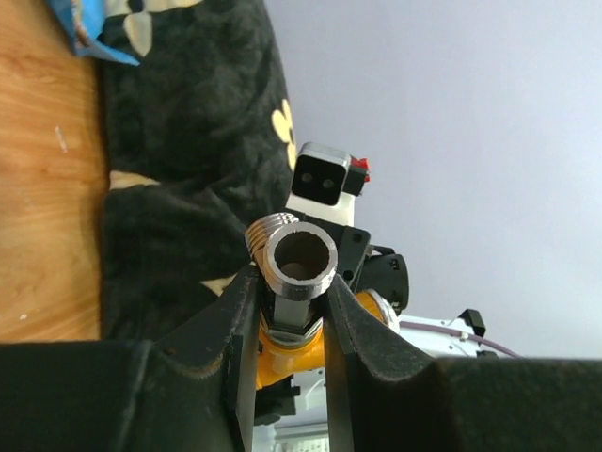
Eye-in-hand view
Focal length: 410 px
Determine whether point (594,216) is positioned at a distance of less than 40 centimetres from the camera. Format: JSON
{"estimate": false}
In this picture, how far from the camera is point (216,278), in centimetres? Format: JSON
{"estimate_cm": 43.4}
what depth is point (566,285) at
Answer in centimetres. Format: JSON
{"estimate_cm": 80.2}
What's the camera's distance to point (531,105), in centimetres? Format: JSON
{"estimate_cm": 77.6}
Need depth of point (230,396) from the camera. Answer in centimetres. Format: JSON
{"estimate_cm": 7.5}
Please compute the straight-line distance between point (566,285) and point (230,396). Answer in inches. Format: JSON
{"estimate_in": 35.8}
